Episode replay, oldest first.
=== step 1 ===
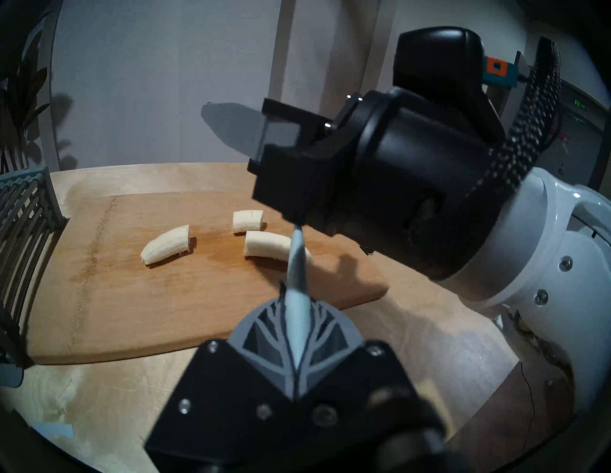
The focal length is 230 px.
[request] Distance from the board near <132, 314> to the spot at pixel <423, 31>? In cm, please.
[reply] 27.5 centimetres
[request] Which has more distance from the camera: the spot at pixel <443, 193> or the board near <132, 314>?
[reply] the board near <132, 314>
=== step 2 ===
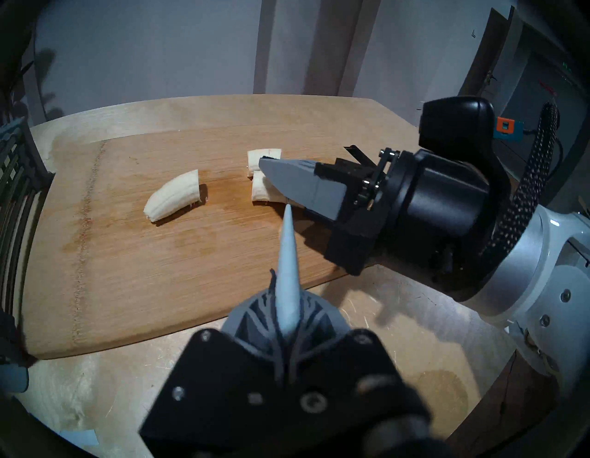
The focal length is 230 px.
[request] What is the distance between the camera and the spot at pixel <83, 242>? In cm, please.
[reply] 15.9 centimetres
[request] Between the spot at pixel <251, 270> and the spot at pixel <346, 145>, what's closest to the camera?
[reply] the spot at pixel <251, 270>
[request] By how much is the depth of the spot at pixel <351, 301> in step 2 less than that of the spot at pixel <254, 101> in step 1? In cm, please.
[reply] 112.5 centimetres
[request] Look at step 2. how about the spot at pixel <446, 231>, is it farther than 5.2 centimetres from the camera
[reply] yes
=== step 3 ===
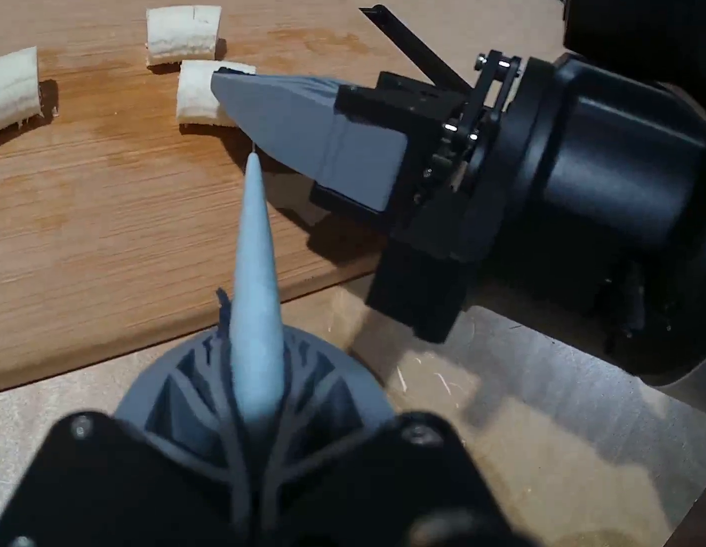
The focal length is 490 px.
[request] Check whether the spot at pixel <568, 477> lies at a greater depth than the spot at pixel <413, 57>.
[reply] no
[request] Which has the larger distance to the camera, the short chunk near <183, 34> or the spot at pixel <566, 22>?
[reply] the short chunk near <183, 34>
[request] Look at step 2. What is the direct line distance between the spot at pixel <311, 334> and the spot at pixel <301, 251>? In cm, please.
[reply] 11.1 centimetres
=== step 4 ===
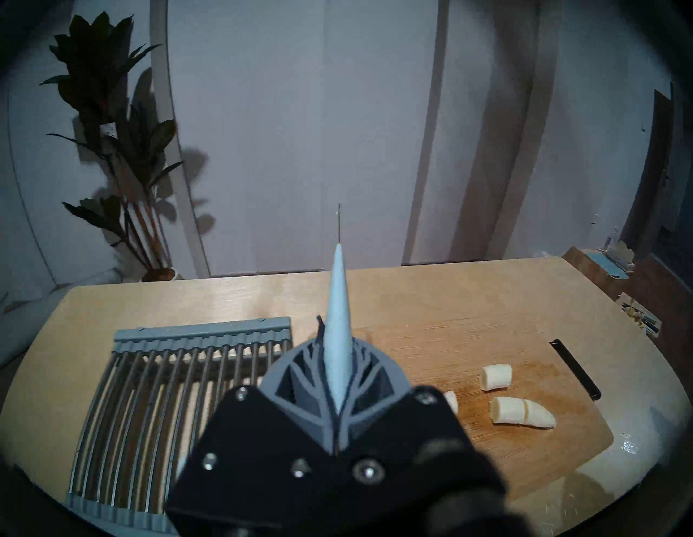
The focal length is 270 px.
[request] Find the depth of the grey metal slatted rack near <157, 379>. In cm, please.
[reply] 24.4 centimetres
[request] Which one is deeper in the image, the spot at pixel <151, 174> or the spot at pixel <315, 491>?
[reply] the spot at pixel <151, 174>
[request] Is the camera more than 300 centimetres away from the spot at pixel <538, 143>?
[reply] no
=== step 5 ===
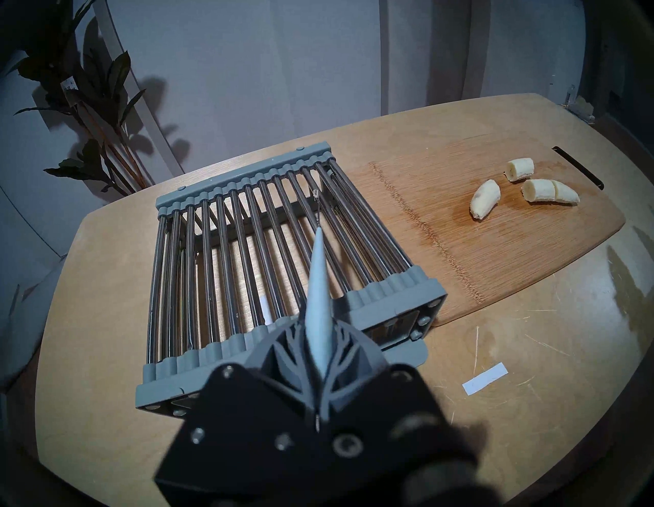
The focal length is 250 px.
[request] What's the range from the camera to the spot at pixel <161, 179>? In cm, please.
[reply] 133.0 centimetres
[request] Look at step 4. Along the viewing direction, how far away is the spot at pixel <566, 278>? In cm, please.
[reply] 55.5 centimetres
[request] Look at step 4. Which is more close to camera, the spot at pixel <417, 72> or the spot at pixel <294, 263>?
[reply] the spot at pixel <417, 72>
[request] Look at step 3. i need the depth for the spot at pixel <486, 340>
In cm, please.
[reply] 21.8 centimetres
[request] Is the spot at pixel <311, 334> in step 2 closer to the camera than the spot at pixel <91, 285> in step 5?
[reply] yes
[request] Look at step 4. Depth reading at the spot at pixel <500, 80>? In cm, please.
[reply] 134.9 centimetres
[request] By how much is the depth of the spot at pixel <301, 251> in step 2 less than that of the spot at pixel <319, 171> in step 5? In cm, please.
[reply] 7.6 centimetres
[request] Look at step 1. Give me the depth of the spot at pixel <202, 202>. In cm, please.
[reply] 34.5 centimetres
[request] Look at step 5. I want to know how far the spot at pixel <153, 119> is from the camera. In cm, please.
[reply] 123.4 centimetres
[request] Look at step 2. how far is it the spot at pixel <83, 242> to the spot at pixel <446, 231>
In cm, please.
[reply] 25.7 centimetres
